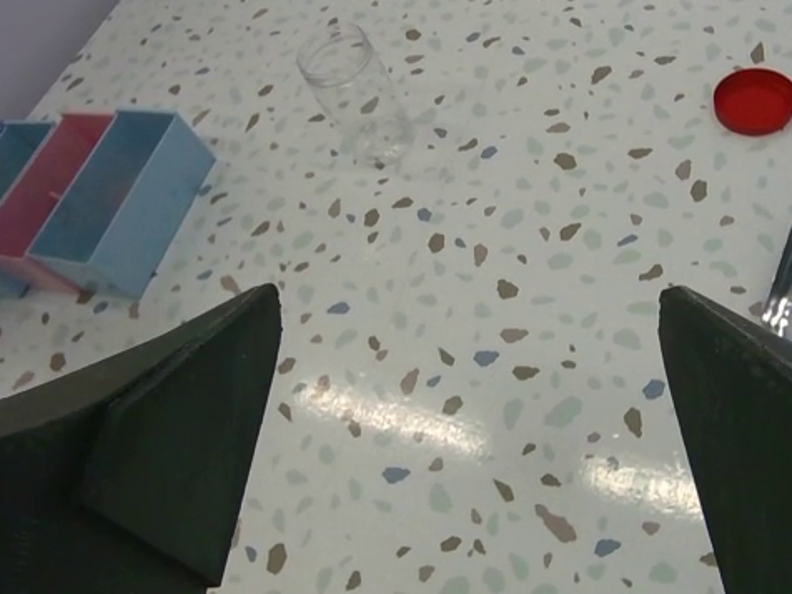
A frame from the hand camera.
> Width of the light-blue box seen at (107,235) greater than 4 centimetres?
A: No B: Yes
B: Yes
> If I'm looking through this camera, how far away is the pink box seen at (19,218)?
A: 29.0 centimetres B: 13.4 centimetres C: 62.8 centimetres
C: 62.8 centimetres
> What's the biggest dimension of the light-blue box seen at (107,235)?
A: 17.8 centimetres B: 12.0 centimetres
A: 17.8 centimetres
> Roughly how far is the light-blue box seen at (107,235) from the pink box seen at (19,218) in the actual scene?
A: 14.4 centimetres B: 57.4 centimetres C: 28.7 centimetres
A: 14.4 centimetres
